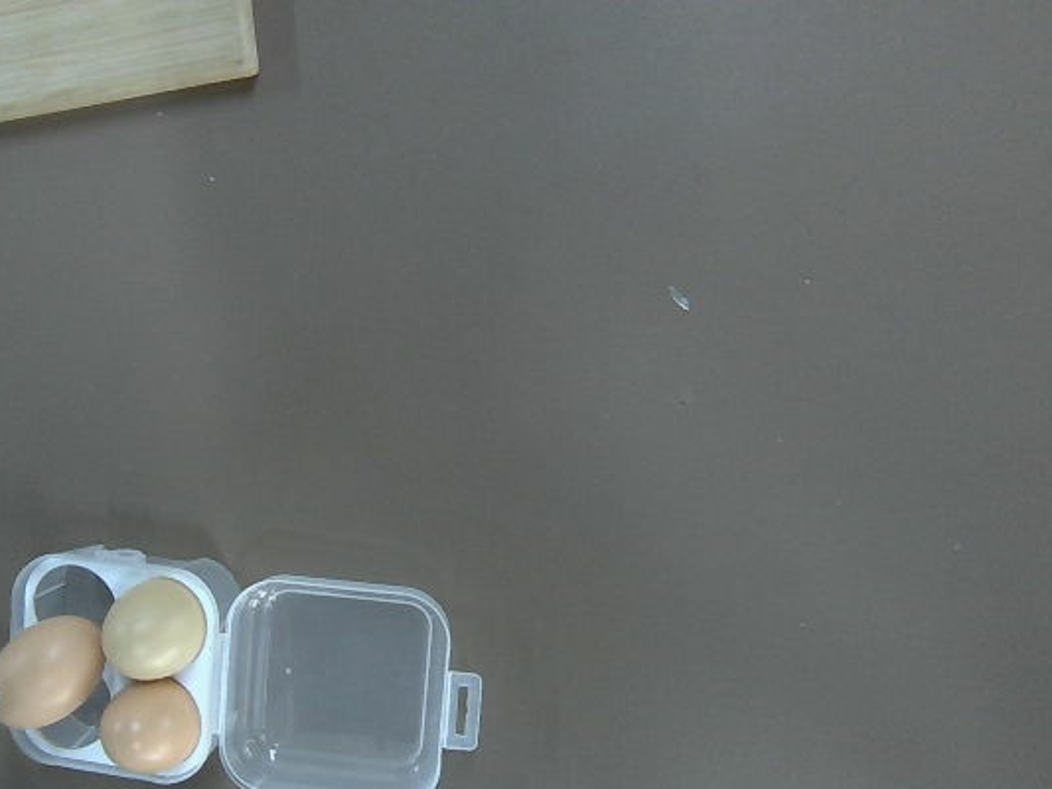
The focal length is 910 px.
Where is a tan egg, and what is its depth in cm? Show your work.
Pixel: (46, 671)
Endpoints: (41, 622), (52, 722)
Size in pixels = √((52 − 41)² + (722 − 622)²) = 101 px
Physical size ≈ 4.4 cm
Distance from the camera = focal length × physical size ÷ size in pixels = 910 × 4.4 ÷ 101 = 39.6 cm
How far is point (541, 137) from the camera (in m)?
0.397
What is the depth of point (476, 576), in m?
0.422
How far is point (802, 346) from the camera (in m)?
0.387
